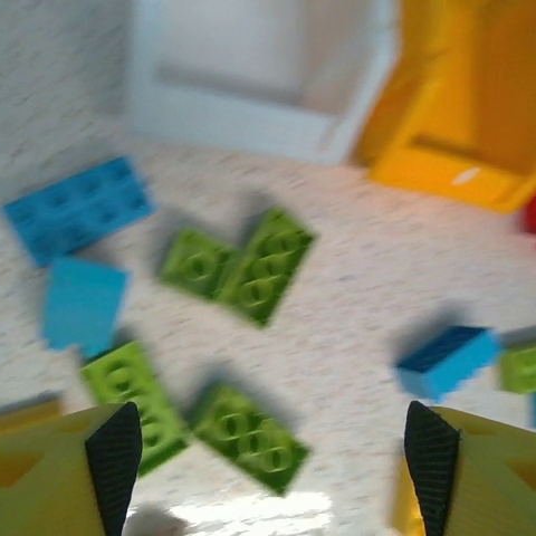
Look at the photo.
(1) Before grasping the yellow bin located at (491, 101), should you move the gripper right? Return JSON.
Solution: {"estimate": true}
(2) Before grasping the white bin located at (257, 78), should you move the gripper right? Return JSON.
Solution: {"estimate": false}
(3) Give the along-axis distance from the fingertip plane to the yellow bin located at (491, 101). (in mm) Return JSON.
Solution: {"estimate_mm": 272}
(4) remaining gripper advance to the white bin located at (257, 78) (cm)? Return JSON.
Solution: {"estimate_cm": 22.3}
